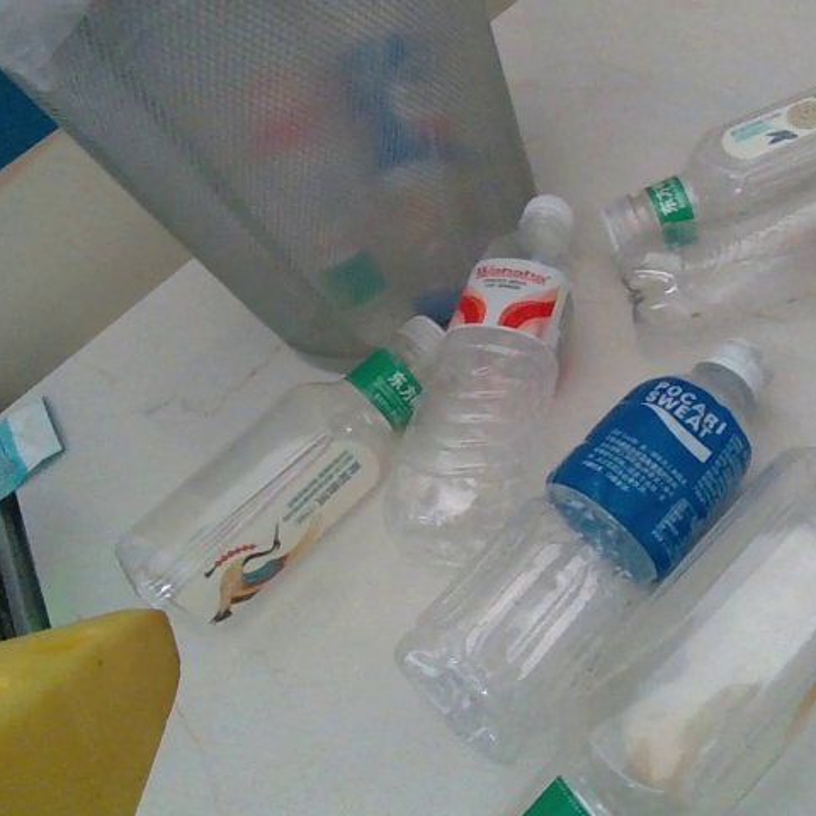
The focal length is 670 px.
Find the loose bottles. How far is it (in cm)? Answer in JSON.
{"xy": [646, 476], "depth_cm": 26.3}
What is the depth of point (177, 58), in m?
0.259
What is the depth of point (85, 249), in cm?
61.3
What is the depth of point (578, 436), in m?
0.354
